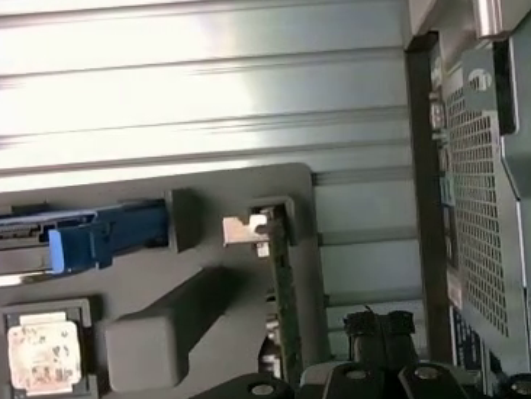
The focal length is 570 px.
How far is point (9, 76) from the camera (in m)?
0.375
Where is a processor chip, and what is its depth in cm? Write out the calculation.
Position in the image: (42, 343)
Endpoints: (41, 314), (48, 394)
Apparent span = sqrt((48 - 41)**2 + (394 - 314)**2) = 80 px
Actual span ~ 4.9 cm
Depth = focal length * actual span / apparent span = 570 * 4.9 / 80 = 34.9 cm
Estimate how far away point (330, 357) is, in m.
0.370
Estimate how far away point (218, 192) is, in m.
0.370
